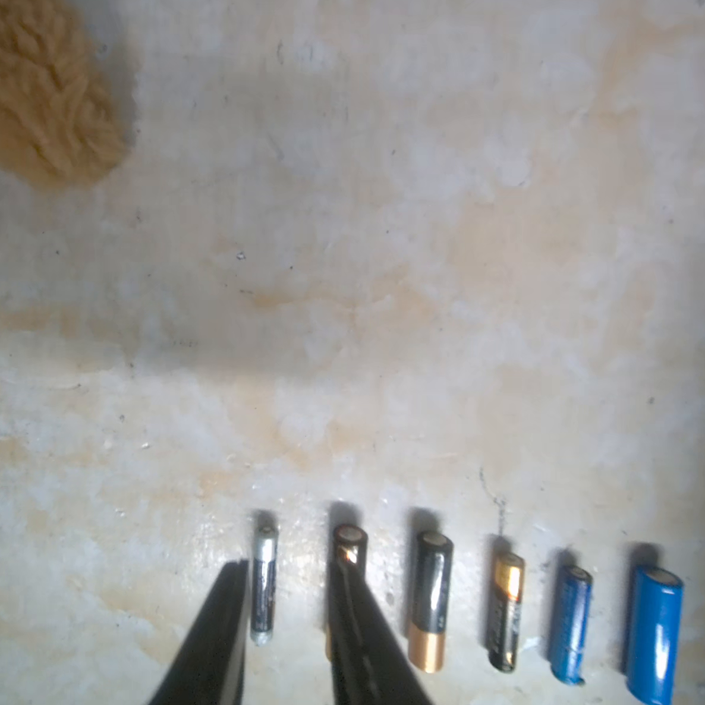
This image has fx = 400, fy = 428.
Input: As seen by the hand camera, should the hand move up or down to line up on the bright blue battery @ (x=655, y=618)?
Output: down
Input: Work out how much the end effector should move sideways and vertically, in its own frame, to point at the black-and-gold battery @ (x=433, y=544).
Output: right: 5.1 cm; down: 4.3 cm
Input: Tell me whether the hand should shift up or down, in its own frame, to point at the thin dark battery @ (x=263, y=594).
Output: down
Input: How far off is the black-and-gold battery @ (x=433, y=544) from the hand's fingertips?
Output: 8.0 cm
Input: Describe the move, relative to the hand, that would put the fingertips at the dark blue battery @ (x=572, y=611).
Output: right: 10.7 cm; down: 6.7 cm; forward: 3.4 cm
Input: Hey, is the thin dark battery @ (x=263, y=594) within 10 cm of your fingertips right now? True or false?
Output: true
